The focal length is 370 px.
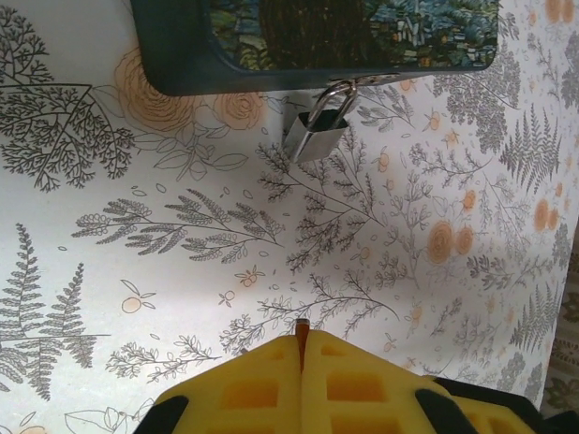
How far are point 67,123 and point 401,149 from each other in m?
0.217

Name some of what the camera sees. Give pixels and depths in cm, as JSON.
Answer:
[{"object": "padlock", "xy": [319, 135], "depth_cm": 19.5}, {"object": "dark blue box", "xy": [178, 72], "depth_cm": 13.9}]

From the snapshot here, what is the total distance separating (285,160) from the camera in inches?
8.52

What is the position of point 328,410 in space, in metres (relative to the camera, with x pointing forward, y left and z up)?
(0.059, -0.006, -0.032)

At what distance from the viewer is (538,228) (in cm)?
44.5

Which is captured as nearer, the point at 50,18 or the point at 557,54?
the point at 50,18

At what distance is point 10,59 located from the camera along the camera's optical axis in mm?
139

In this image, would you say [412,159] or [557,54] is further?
[557,54]

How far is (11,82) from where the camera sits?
0.140 metres

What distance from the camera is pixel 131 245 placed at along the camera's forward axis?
173 mm

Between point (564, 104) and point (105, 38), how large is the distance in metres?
0.513

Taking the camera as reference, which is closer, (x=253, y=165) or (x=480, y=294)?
(x=253, y=165)

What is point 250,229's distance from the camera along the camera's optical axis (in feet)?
0.684

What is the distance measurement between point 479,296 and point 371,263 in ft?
0.591

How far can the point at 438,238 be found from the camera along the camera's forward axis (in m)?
0.321

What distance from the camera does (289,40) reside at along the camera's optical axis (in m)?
0.121

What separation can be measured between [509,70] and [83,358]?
1.380ft

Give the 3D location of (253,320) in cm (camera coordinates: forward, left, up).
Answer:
(21.8, 2.2, -6.2)
